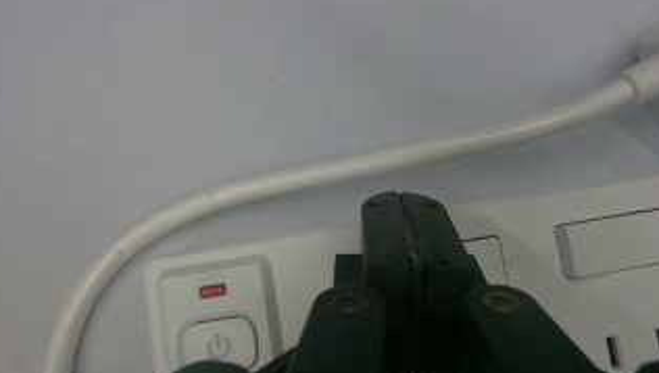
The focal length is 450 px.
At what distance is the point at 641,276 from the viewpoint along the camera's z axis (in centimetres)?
10.6

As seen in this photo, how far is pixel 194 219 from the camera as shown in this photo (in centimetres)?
14.0

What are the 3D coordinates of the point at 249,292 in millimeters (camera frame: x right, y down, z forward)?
(-20, 27, 114)

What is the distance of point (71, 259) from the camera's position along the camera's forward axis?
5.81 inches

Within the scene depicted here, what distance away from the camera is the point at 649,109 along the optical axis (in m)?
0.136

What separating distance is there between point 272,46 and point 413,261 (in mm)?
100

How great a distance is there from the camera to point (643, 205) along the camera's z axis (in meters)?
0.109

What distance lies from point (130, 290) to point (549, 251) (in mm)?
123

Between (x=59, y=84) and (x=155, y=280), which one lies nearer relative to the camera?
(x=155, y=280)

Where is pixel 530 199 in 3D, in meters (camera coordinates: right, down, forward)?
(0.051, 0.003, 0.111)

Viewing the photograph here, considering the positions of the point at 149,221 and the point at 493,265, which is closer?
the point at 493,265

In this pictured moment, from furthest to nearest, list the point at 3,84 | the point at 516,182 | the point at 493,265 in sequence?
the point at 3,84 → the point at 516,182 → the point at 493,265

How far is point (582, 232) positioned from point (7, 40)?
189mm

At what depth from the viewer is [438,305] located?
0.241 ft

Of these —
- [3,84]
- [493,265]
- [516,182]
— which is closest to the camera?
[493,265]

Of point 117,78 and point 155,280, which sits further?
point 117,78

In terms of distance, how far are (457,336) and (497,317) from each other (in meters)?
0.011

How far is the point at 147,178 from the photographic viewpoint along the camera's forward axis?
0.489ft

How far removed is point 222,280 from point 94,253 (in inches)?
2.24

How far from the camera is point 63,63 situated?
0.158 metres

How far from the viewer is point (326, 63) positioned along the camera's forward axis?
149mm

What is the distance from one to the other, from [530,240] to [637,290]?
0.095 feet

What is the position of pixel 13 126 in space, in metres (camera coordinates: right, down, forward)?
(-0.103, -0.020, 0.156)
